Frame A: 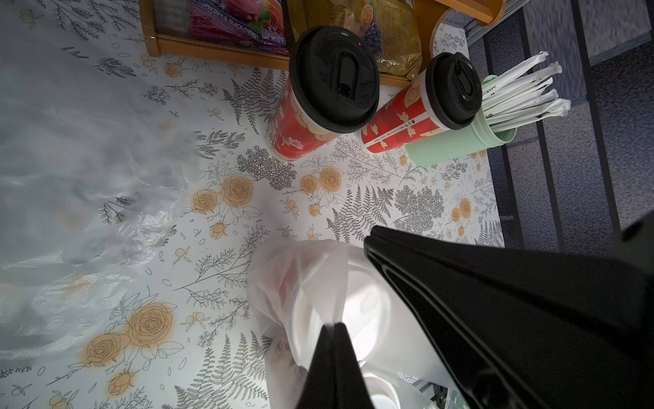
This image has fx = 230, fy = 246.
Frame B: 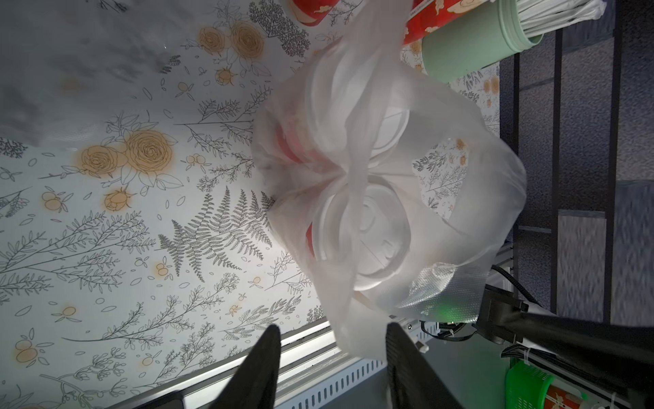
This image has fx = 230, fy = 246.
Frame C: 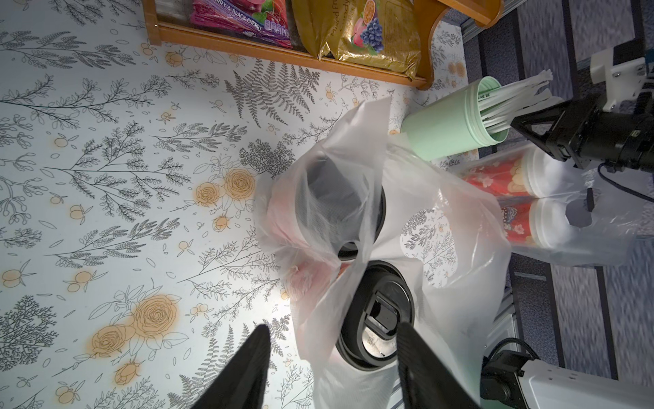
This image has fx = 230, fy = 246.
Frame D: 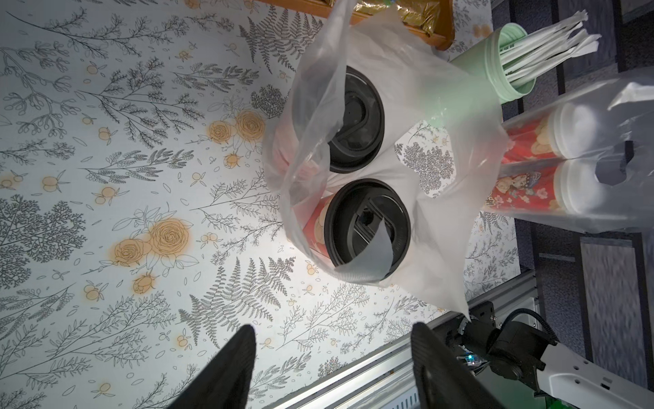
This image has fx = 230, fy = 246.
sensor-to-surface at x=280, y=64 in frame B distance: 314 millimeters
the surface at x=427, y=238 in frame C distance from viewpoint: 506 millimeters
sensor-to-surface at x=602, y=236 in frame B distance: 520 millimeters
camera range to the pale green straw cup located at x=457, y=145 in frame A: 393 millimeters
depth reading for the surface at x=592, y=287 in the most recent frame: 540 millimeters
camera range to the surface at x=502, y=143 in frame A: 364 millimeters
